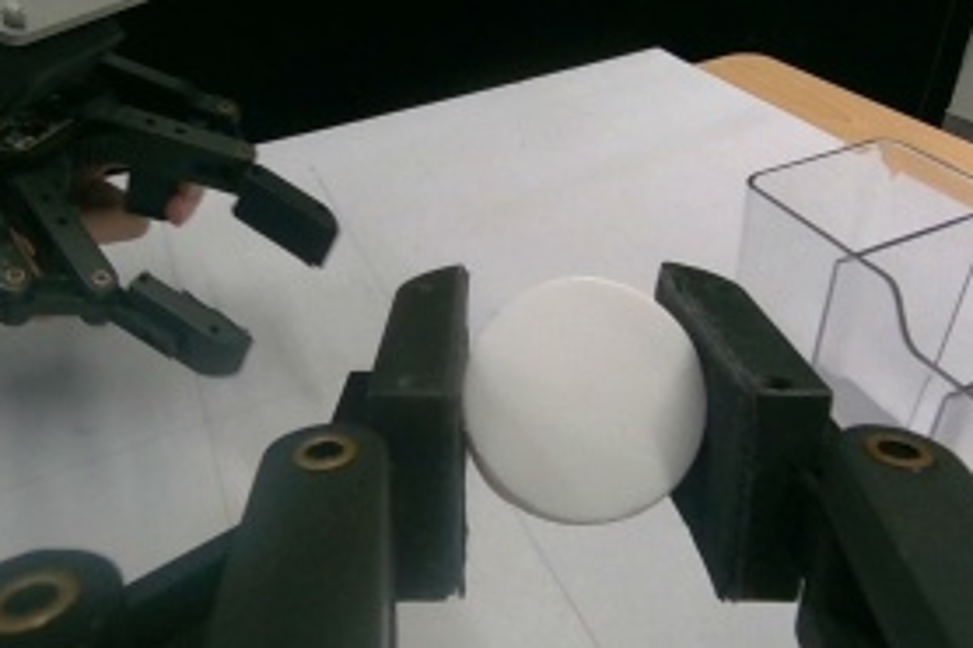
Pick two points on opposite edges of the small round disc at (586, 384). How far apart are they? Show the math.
True size ≈ 2.7 cm
Edge pixels: (586, 278), (586, 520)
Size in pixels = 520 - 278 = 242 px
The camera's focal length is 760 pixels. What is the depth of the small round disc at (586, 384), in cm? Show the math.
Depth = focal length × true size / size in pixels = 760 × 2.7 / 242 = 8.5 cm
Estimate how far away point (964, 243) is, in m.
0.226
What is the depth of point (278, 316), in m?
0.361
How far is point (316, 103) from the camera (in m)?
0.869
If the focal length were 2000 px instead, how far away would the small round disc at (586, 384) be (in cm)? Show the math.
Depth = focal length × true size / size in pixels = 2000 × 2.7 / 242 = 22.3 cm
